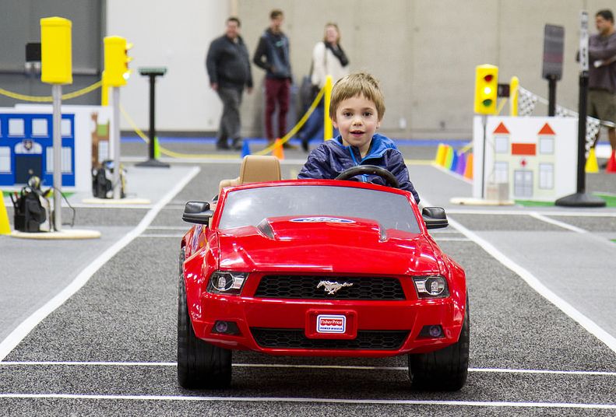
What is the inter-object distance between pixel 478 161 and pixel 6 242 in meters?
7.26

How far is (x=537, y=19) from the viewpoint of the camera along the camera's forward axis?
30.6 m

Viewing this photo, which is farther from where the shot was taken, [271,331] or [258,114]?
[258,114]

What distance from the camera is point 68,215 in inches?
522

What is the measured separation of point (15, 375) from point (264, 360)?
4.25 feet

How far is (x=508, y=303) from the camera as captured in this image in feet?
27.3

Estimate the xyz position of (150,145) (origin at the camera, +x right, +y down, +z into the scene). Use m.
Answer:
(-2.76, -1.10, 21.02)

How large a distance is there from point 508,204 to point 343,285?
1048 cm

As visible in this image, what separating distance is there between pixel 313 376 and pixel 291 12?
2481 centimetres

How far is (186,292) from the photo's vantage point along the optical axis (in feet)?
18.2

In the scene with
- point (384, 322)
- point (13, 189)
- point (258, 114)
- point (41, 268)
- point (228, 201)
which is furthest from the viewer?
point (258, 114)

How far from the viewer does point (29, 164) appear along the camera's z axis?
1577 centimetres

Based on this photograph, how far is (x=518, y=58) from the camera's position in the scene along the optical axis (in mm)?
30734

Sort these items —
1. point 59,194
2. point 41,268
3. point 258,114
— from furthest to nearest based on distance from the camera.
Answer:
point 258,114 → point 59,194 → point 41,268

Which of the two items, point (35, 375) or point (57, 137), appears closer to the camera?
point (35, 375)

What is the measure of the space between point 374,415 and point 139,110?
1007 inches

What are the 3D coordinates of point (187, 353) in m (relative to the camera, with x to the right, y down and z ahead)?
(-0.55, 0.67, 5.51)

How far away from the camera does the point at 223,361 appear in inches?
218

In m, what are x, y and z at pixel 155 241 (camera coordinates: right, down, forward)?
(-1.44, 0.31, 11.33)

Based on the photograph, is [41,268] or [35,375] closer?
[35,375]

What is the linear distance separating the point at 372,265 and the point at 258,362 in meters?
1.26

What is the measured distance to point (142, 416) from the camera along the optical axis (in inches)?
203

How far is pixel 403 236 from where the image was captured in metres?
5.83
